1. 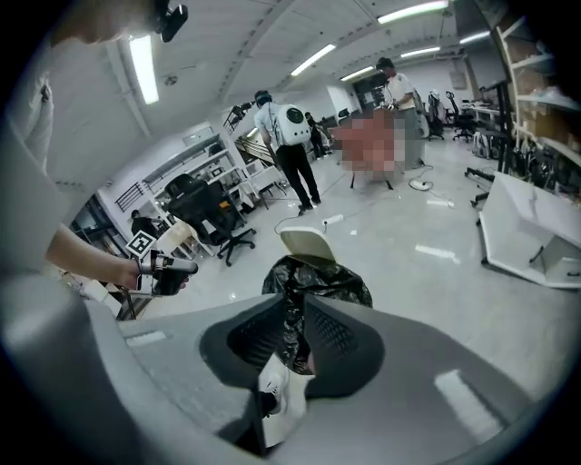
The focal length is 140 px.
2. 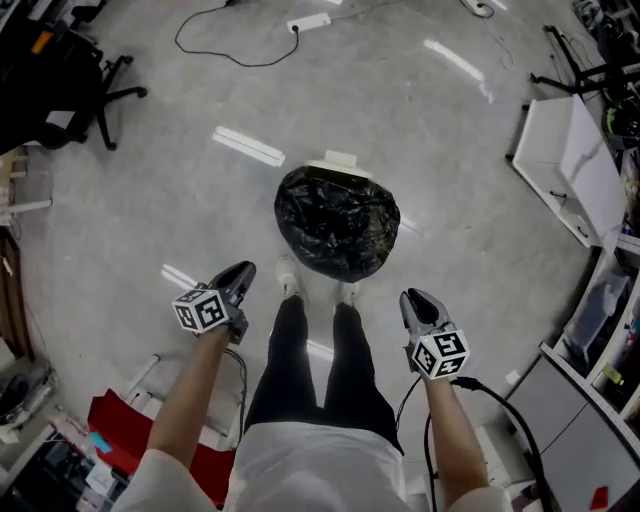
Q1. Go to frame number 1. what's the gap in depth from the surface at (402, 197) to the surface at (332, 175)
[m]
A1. 1.37

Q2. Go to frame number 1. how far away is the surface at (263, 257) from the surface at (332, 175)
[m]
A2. 2.09

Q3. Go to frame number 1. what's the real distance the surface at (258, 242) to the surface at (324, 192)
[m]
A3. 1.25

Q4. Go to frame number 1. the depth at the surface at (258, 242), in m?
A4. 1.78

